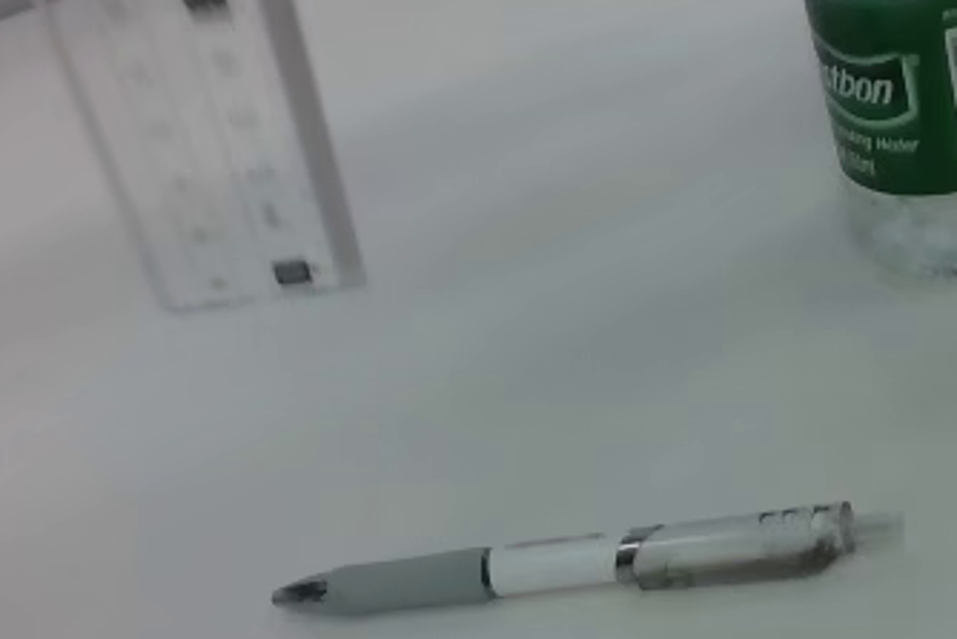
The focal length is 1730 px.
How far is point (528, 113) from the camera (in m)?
0.582
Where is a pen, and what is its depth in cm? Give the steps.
Location: (786, 545)
Edges: (283, 606), (900, 530)
Span in the image = √((900 - 283)² + (606 - 530)²) = 622 px
Actual span ≈ 14.9 cm
Depth = focal length · actual span / span in the image = 1730 · 14.9 / 622 = 41.4 cm
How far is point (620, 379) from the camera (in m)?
0.455
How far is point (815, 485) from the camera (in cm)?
40.4
